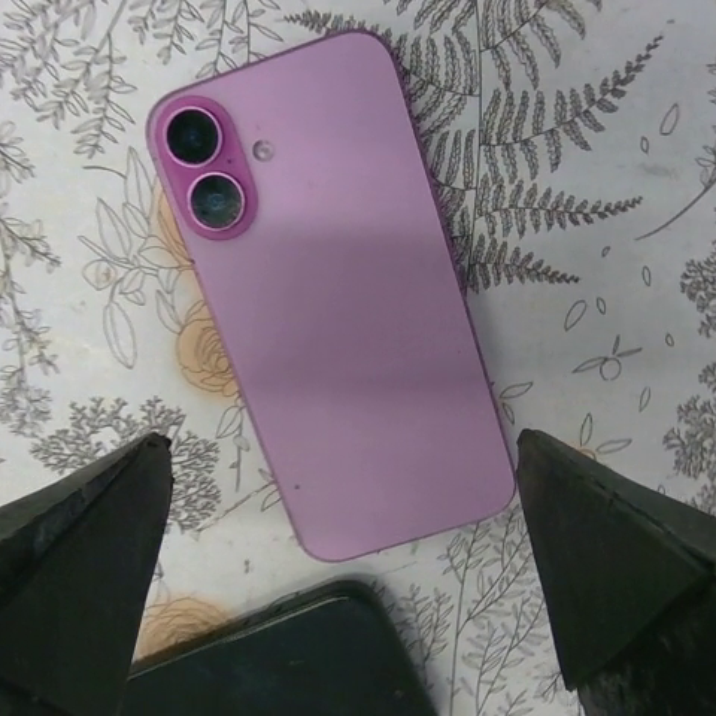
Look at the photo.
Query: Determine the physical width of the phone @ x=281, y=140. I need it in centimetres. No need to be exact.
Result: 7 cm
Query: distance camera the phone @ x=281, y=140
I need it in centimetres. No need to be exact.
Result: 18 cm
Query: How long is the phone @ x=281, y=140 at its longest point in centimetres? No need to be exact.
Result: 15 cm
